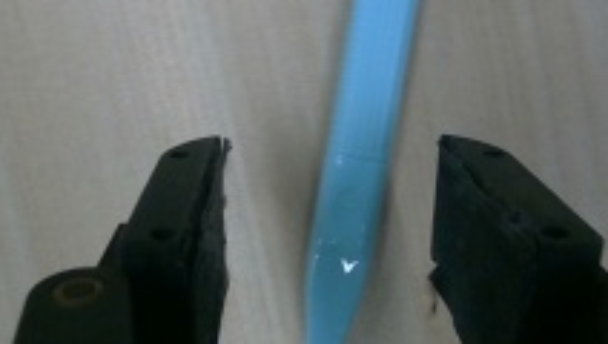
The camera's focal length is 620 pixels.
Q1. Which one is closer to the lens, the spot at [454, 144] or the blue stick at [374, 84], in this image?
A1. the spot at [454, 144]

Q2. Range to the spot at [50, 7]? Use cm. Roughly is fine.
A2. about 13 centimetres

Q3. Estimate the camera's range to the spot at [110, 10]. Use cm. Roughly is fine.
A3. about 13 centimetres

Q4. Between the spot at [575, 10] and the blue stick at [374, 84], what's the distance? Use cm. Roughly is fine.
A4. about 4 centimetres

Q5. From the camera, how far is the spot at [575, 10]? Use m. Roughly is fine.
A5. about 0.12 metres

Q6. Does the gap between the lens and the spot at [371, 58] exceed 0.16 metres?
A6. no

